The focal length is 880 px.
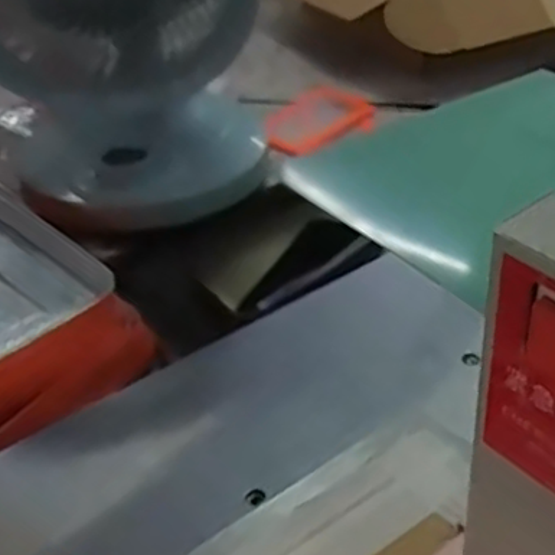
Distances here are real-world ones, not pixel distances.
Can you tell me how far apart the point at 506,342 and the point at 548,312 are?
15 mm

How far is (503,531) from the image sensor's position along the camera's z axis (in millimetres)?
209

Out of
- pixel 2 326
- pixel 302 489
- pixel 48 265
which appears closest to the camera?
pixel 302 489

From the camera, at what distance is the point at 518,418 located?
183 mm

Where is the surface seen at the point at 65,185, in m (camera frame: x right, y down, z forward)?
(-0.179, -0.079, 0.807)

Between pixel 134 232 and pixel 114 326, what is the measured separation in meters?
0.150

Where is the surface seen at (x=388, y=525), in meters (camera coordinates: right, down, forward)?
(0.051, 0.114, 0.395)

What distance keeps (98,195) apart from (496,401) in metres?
0.533

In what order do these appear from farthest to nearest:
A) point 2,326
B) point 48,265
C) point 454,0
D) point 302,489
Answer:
point 454,0 → point 48,265 → point 2,326 → point 302,489

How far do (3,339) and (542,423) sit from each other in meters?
0.439

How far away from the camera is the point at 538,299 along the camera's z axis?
0.162 metres

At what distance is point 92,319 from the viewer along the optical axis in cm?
55.1

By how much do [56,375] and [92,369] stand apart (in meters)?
0.023

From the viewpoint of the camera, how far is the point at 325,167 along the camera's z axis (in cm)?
76.7

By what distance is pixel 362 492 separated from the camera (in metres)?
0.408

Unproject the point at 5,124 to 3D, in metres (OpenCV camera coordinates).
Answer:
(-0.233, -0.133, 0.827)

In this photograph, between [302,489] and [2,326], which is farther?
[2,326]

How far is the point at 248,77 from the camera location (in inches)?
34.77

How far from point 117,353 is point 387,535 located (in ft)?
0.802

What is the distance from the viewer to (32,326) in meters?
0.562

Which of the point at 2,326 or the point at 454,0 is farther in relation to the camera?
the point at 454,0

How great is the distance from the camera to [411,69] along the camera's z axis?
892 mm
